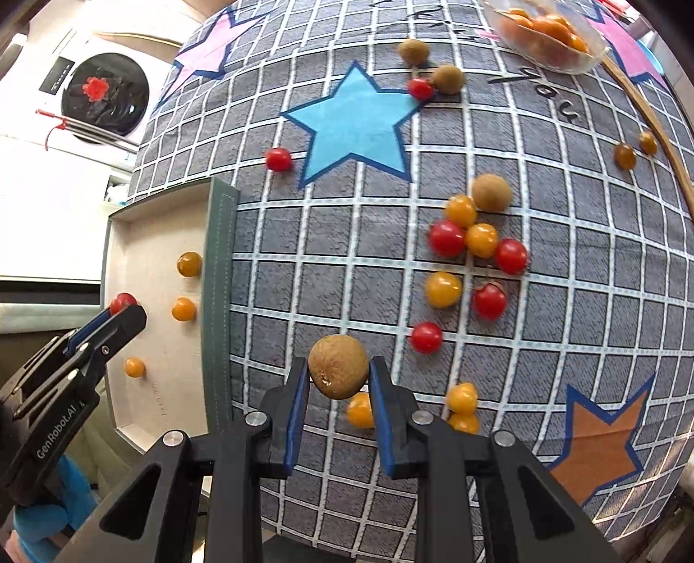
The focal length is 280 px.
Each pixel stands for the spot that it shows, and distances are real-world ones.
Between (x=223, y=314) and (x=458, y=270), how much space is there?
180 millimetres

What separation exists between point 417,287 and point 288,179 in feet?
0.429

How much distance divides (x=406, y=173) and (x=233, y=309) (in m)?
0.173

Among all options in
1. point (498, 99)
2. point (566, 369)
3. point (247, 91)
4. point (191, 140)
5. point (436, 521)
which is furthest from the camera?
point (191, 140)

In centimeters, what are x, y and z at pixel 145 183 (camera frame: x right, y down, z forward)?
(-26.3, -13.4, 28.0)

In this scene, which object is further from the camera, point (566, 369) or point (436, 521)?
point (566, 369)

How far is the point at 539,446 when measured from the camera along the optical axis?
137 millimetres

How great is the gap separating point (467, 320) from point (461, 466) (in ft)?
0.409

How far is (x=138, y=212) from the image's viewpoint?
0.829ft

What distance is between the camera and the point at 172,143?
26.9cm

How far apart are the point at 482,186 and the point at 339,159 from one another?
0.107m

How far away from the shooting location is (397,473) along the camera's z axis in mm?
59

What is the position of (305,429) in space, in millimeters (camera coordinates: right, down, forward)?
(-32, 115, 192)

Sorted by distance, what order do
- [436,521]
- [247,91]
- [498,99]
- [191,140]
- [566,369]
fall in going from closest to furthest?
[436,521] → [566,369] → [498,99] → [247,91] → [191,140]

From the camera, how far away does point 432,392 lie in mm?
167

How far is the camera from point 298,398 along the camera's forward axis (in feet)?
0.278

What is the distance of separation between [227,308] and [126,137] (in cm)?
127.1

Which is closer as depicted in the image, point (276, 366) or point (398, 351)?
point (398, 351)

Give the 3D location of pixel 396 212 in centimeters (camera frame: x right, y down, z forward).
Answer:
(3.4, -4.7, 18.2)

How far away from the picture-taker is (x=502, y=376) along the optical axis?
152 mm

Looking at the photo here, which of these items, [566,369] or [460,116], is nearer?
[566,369]

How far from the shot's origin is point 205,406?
0.590 ft

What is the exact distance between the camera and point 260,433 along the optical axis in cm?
6.7
